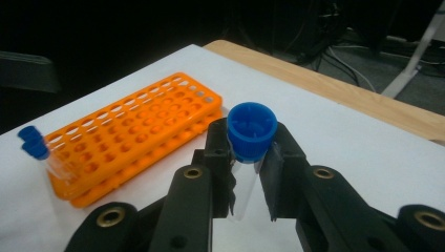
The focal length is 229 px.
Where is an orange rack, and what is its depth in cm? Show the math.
Location: (130, 142)
Edges: (50, 179), (218, 95)
Size in pixels = sqrt((218 - 50)**2 + (179 - 95)**2) = 188 px
Physical size ~ 24.0 cm
Distance = focal length * physical size / size in pixels = 229 * 24.0 / 188 = 29.2 cm
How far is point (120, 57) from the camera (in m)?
1.07
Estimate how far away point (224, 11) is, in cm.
150.6
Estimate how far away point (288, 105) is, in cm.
39.6
